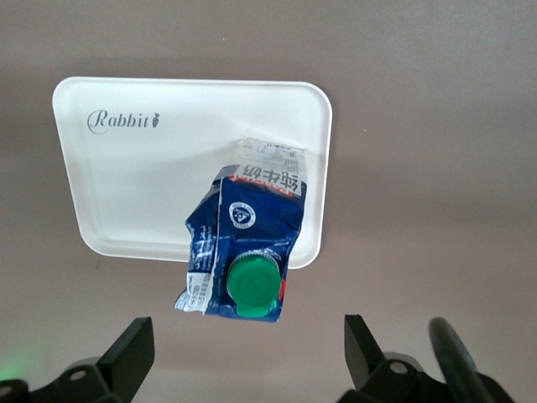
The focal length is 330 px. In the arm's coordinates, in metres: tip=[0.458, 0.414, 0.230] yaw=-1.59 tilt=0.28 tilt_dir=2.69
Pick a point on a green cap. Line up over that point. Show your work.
Green cap: at (254, 280)
Going straight down, the gripper lands at: (255, 292)
Offset right in the image: about -0.001 m
Offset up in the image: about 0.007 m
Image right, in the arm's axes = (cos(yaw), sin(yaw)) = (cos(-1.59), sin(-1.59)) = (-0.019, -1.000)
Image up, in the arm's axes = (-sin(yaw), cos(yaw)) = (1.000, -0.019)
Move = offset right * image right + offset up * image up = -0.001 * (-0.019, -1.000) + 0.007 * (1.000, -0.019) = (0.007, 0.001) m
Target = tip + move = (0.458, 0.414) + (0.007, 0.001) = (0.465, 0.415) m
Length of the move = sqrt(0.007^2 + 0.001^2) = 0.007 m
Already lined up (within 0.02 m)? 0.007 < 0.02, so yes
